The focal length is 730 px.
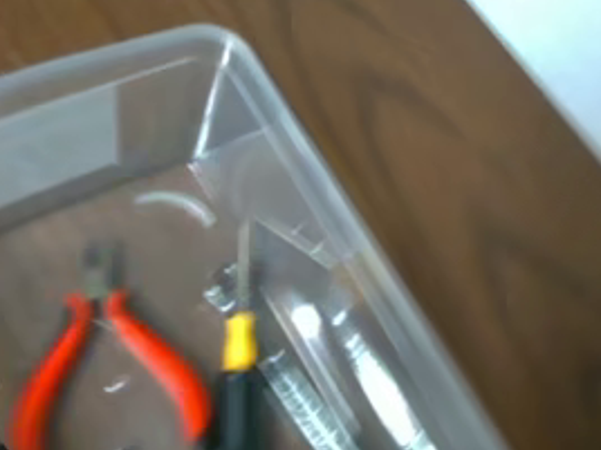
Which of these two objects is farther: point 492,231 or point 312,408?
point 492,231

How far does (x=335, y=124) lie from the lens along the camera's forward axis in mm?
400

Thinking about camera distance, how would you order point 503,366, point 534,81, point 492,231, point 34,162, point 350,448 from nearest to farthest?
1. point 34,162
2. point 350,448
3. point 503,366
4. point 492,231
5. point 534,81

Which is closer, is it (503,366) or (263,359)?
(263,359)

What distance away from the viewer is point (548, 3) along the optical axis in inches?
15.86

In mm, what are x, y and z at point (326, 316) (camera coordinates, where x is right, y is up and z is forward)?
(13, -45, 359)

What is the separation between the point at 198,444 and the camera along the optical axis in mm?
319

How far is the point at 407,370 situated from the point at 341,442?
4.8 centimetres

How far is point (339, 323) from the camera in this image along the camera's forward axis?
359 millimetres

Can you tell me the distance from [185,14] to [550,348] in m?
0.269

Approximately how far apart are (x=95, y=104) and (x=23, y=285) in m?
0.098

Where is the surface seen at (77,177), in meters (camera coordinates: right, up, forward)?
(-0.102, 0.022, 0.345)

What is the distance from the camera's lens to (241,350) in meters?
0.326

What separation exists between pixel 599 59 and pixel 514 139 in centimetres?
6.5

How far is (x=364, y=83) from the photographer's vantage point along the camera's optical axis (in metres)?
0.413

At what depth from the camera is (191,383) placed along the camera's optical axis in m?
0.324

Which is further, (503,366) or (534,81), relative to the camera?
(534,81)

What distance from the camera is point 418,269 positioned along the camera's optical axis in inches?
14.94

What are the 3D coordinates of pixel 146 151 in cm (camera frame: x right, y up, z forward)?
(-7.2, 3.5, 35.3)

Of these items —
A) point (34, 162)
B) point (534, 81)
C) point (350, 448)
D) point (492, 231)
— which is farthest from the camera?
point (534, 81)

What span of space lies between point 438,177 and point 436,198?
0.042 ft

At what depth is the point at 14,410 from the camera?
31.5 centimetres

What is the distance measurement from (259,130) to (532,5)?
0.582 feet
